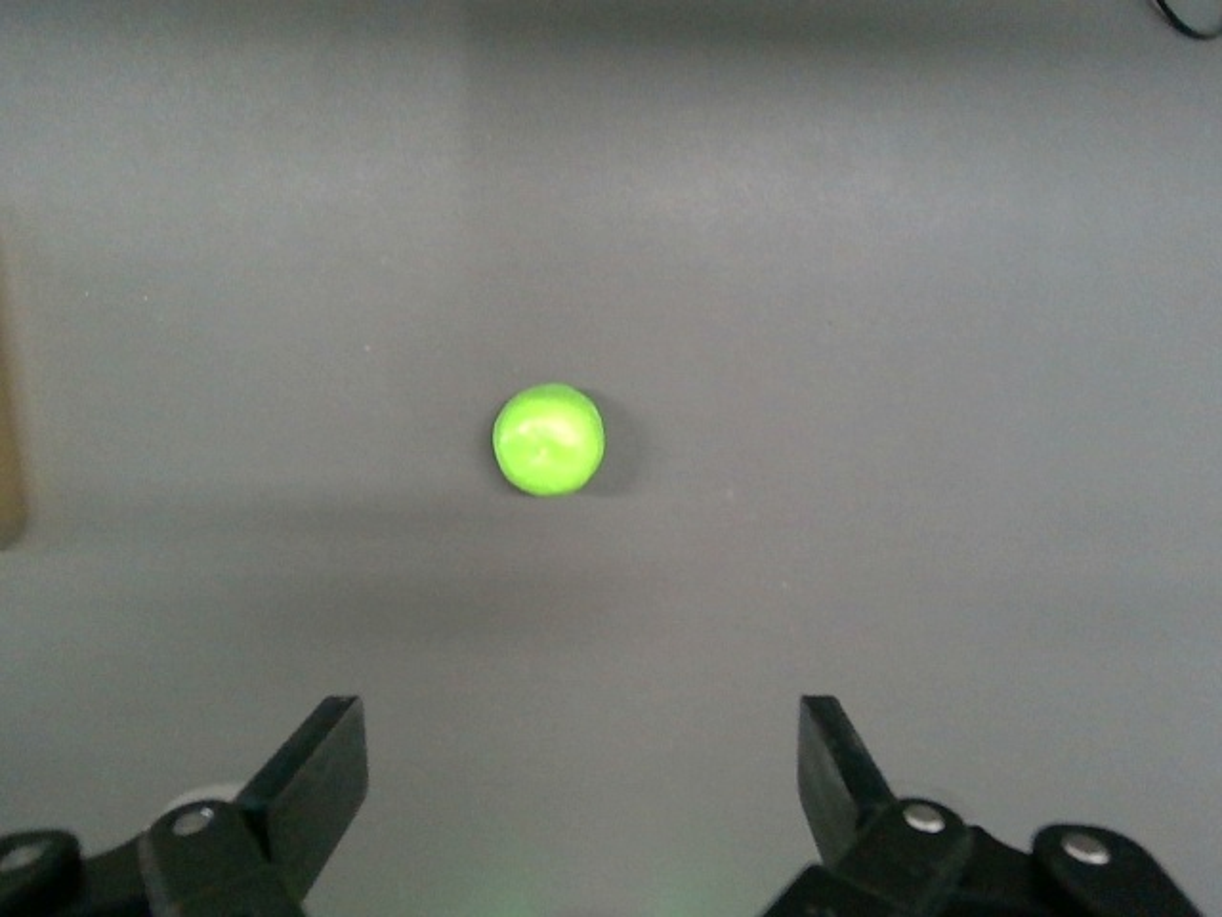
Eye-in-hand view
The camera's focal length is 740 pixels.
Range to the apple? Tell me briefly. 49.0 centimetres from the camera.
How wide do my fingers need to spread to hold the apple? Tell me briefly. Around 7.7 centimetres across.
